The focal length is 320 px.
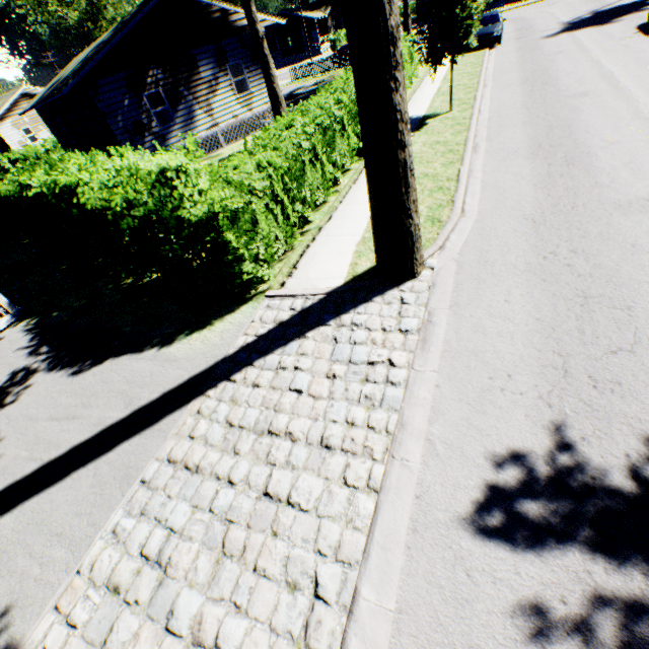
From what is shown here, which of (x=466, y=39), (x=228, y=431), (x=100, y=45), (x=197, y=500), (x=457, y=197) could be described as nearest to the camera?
(x=197, y=500)

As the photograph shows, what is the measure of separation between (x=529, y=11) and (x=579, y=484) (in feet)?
143

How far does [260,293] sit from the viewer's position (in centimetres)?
717

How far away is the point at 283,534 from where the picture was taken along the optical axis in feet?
11.6

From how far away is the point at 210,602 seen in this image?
10.6 ft

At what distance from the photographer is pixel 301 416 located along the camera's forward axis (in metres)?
4.55

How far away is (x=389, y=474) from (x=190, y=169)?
6.03 meters

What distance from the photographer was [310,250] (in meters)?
7.77

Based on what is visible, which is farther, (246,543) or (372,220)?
(372,220)

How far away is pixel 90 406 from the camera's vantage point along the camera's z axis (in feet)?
19.3

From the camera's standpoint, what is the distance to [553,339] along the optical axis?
452cm

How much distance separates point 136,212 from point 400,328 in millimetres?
4993

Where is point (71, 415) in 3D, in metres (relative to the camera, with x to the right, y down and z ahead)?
(-4.54, 1.63, 5.82)

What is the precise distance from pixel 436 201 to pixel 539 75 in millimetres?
11875

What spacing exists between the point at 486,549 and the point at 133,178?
24.1ft

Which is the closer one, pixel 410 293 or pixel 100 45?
pixel 410 293

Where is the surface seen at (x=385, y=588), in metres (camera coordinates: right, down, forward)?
(0.57, 2.47, 3.03)

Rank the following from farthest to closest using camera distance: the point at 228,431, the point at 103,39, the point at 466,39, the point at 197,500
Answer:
the point at 103,39 → the point at 466,39 → the point at 228,431 → the point at 197,500

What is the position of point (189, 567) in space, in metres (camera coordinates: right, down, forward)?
(-1.47, 2.64, 3.53)

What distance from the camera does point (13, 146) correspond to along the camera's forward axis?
112 feet

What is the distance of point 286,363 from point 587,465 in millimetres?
3990

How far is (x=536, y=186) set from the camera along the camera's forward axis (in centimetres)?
759

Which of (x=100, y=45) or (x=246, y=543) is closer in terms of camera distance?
(x=246, y=543)
